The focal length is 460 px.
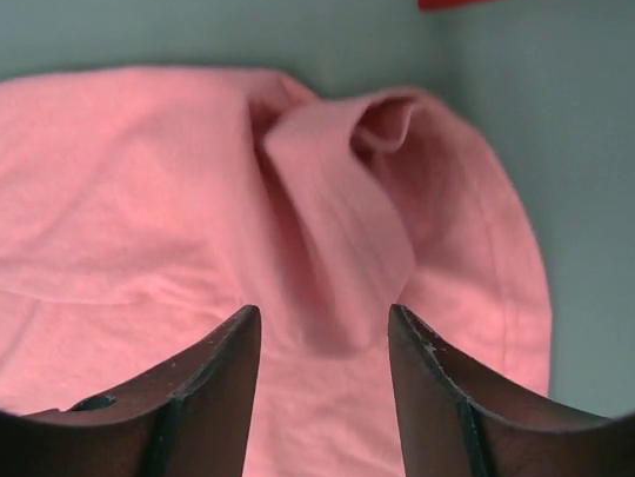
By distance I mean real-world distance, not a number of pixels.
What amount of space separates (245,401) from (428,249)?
0.109 metres

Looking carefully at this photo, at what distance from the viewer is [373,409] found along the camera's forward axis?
0.742ft

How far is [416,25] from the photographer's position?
181mm

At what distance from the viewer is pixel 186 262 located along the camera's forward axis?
0.241 meters

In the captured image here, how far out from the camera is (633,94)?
16.1 centimetres

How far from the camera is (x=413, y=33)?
18.2cm

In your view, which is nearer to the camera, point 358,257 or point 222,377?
point 222,377

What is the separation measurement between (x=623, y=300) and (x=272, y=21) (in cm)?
18.6

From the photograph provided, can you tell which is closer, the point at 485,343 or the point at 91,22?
the point at 485,343

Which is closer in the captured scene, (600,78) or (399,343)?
(399,343)

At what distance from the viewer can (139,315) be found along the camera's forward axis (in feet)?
0.865

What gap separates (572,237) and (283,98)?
0.433 ft

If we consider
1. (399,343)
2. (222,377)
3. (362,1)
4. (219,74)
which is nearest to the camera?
(222,377)

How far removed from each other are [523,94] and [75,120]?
0.215m

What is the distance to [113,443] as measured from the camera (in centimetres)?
4.8

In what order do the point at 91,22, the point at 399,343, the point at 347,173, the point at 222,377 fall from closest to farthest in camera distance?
1. the point at 222,377
2. the point at 399,343
3. the point at 347,173
4. the point at 91,22

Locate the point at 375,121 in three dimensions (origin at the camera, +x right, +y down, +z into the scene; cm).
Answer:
(2.2, -4.4, 17.5)

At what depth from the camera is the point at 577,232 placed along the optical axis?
178 millimetres

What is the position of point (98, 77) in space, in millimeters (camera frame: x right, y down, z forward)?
(-107, -79, 231)

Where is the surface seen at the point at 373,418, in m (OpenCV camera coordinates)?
(0.028, 0.090, 0.227)

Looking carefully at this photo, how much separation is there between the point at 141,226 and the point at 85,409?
186mm

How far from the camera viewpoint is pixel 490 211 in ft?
0.606

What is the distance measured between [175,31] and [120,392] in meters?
0.186
